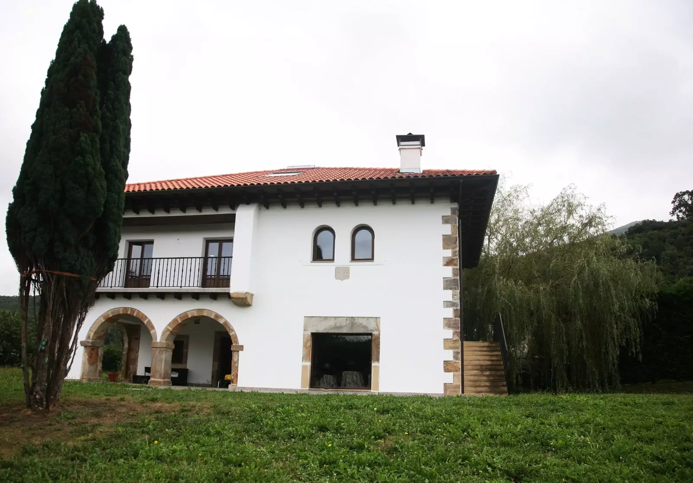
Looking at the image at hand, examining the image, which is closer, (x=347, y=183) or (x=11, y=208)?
(x=11, y=208)

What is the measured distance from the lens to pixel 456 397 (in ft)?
34.2

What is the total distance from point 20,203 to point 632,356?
1432 centimetres

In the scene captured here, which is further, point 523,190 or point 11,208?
point 523,190

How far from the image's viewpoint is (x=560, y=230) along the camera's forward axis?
17.1 m

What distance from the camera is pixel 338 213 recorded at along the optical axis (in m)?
13.2

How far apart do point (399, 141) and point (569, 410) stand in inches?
334

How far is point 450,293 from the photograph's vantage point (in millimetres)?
12180

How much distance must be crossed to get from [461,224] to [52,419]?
405 inches

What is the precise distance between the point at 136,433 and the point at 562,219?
14.5 m

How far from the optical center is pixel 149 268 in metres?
14.7

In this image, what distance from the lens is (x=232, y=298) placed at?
12.9 meters

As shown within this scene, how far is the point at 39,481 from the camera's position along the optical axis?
207 inches

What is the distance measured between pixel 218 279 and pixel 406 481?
9.34 m

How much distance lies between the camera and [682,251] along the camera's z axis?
25781 millimetres

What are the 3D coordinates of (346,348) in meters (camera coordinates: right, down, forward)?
(-0.01, 2.49, 12.96)

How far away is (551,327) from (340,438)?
8.71 m

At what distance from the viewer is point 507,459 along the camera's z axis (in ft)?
20.1

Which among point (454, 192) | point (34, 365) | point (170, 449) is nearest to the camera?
point (170, 449)

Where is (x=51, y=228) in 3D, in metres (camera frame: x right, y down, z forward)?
(-4.13, -0.18, 7.77)

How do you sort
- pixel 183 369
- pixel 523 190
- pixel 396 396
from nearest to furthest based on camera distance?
1. pixel 396 396
2. pixel 183 369
3. pixel 523 190

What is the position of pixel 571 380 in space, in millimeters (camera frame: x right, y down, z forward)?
(5559, 3412, 13680)

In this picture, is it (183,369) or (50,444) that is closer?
(50,444)
